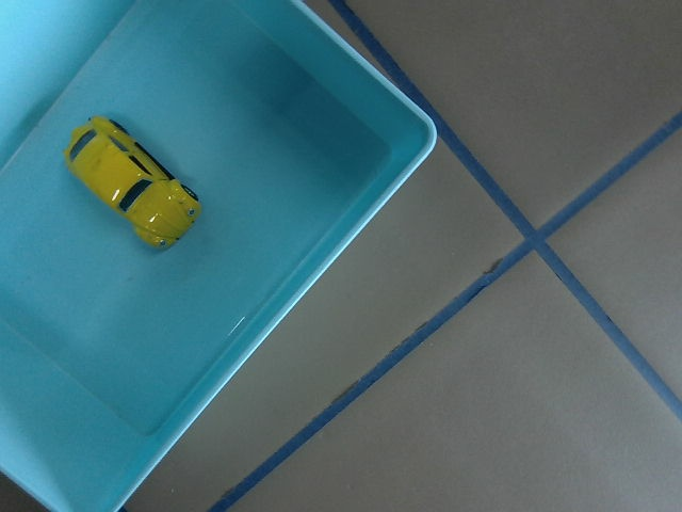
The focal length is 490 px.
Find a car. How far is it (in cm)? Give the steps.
Pixel: (102, 155)
Edges: (74, 130), (186, 232)
Size in pixels = sqrt((186 - 74)^2 + (232 - 130)^2) = 151 px
Actual size ≈ 10.5 cm
Depth = focal length * actual size / size in pixels = 490 * 10.5 / 151 = 34.1 cm
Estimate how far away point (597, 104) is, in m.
0.372
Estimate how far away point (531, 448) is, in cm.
39.9
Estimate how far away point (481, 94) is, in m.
0.372
